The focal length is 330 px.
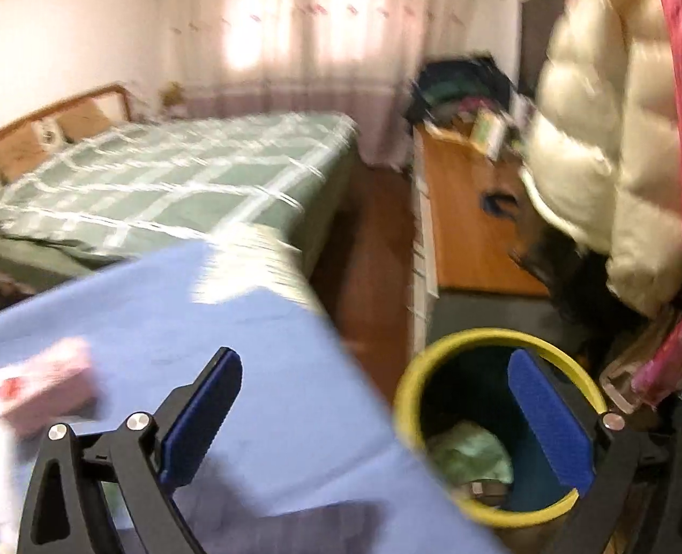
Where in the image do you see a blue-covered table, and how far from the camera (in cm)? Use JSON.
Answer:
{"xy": [245, 336], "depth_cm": 29.0}

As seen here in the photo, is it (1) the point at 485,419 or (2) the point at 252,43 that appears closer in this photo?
(1) the point at 485,419

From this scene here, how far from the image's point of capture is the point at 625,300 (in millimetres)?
271

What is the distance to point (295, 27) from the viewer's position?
2.228m

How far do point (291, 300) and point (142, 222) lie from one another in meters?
0.779

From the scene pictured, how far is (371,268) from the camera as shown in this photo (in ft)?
5.875

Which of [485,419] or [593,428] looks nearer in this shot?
[593,428]

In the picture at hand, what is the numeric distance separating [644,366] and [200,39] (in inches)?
142.59

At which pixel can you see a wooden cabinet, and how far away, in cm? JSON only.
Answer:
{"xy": [470, 225], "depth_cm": 82.2}

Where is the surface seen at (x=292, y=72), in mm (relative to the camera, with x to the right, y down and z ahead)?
(-469, -1786, 2485)

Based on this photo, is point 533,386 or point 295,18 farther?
point 295,18

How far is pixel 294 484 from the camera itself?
0.617ft

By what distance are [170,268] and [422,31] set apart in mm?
2766

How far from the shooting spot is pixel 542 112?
398mm

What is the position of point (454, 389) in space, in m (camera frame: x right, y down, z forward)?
(0.135, 0.138, 0.367)

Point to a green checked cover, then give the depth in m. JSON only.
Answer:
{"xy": [159, 187], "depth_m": 1.082}

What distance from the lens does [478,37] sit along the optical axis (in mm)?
2062

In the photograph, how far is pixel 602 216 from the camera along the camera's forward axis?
28.5 cm

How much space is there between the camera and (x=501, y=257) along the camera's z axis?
697 mm

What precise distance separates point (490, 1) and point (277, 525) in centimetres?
320.3
